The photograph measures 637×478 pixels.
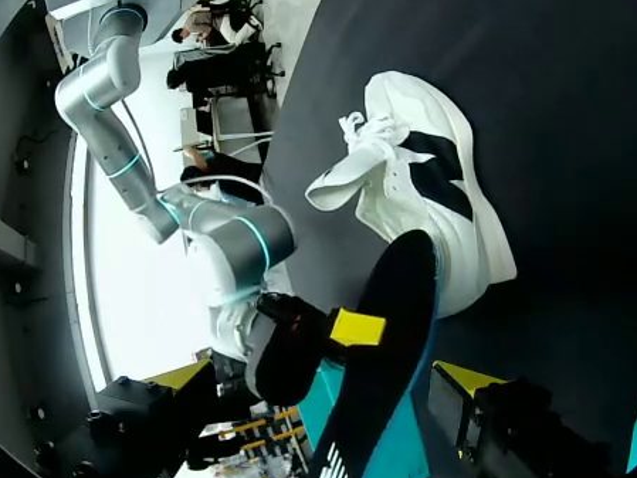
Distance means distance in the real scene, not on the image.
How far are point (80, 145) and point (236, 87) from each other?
211.4 centimetres

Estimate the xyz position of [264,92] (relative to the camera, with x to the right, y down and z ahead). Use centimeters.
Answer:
(-65.0, -176.4, 327.4)

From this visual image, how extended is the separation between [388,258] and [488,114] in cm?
18.0

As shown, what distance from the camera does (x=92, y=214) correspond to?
9.416 feet

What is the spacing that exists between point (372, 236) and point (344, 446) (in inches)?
14.48

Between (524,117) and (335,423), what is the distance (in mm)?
306

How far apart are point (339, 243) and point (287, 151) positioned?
1.145 ft

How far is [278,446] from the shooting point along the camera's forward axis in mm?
2350

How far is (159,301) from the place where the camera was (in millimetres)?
2857

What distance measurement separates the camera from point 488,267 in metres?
0.259

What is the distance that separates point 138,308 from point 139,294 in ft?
0.513

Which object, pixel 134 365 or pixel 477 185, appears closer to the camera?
pixel 477 185

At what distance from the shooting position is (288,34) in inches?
100.36

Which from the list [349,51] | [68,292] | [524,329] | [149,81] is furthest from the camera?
[149,81]

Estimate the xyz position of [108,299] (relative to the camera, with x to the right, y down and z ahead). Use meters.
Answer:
(-2.325, 0.640, 2.675)

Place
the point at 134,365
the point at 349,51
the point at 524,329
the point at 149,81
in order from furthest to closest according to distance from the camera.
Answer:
the point at 149,81 > the point at 134,365 > the point at 349,51 > the point at 524,329

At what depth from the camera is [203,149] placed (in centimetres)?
328.9

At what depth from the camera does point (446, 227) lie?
0.242 metres

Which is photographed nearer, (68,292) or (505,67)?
(505,67)

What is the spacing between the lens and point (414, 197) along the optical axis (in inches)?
9.86

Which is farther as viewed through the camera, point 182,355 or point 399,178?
point 182,355

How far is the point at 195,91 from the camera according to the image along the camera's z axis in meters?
2.837

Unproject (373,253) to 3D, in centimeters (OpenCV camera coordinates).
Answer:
(9.4, 2.4, 50.6)
